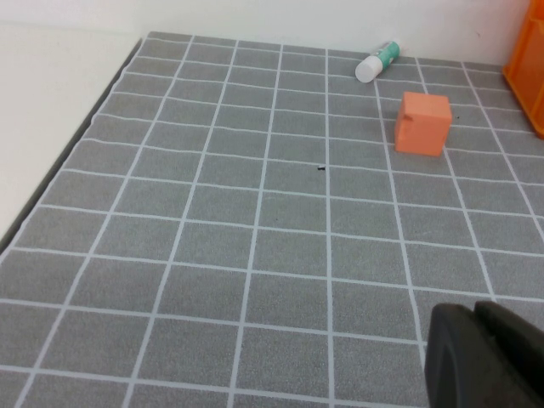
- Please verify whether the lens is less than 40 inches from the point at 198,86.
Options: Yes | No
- Yes
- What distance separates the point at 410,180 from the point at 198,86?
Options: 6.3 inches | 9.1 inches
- 9.1 inches
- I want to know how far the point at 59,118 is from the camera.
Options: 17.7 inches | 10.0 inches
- 17.7 inches
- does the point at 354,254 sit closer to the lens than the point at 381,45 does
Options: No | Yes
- Yes
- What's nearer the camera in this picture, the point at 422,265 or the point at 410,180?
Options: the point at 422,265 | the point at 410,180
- the point at 422,265
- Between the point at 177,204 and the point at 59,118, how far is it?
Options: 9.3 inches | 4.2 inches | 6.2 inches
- 6.2 inches
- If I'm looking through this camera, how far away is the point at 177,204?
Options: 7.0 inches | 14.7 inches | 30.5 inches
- 14.7 inches
